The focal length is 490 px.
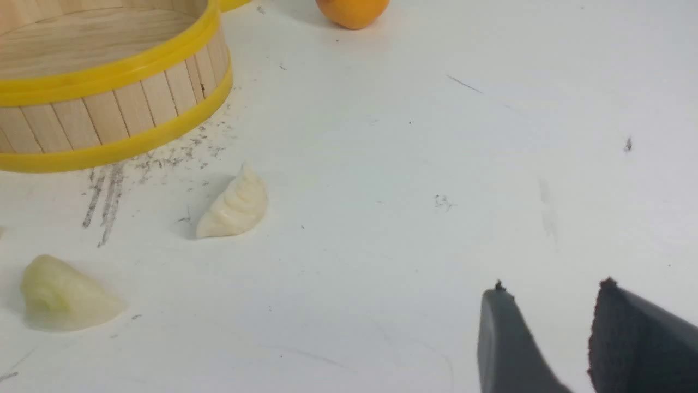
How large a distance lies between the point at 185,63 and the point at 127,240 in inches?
5.30

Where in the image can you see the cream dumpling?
[235, 208]

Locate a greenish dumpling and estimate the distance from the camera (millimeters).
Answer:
(62,297), 247 millimeters

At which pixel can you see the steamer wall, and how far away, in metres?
(108, 115), 0.329 metres

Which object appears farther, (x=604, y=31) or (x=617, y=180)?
(x=604, y=31)

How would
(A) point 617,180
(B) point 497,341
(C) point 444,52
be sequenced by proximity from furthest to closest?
(C) point 444,52
(A) point 617,180
(B) point 497,341

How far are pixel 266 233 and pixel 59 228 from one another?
0.418 feet

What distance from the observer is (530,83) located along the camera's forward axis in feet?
1.367

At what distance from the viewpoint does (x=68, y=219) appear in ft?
1.015

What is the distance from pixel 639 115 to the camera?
379mm

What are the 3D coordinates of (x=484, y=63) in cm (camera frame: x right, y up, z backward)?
(11.2, 12.7, -44.4)

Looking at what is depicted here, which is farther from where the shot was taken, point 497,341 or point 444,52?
point 444,52

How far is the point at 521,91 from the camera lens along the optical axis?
40.8cm

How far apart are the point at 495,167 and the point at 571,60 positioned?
176 millimetres

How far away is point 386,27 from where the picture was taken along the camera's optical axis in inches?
19.80

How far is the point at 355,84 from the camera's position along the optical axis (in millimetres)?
423

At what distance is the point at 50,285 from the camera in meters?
0.248

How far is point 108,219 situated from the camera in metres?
0.309

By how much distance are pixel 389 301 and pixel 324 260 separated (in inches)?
1.80

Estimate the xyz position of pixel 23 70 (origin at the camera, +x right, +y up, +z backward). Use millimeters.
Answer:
(-266, 107, -392)
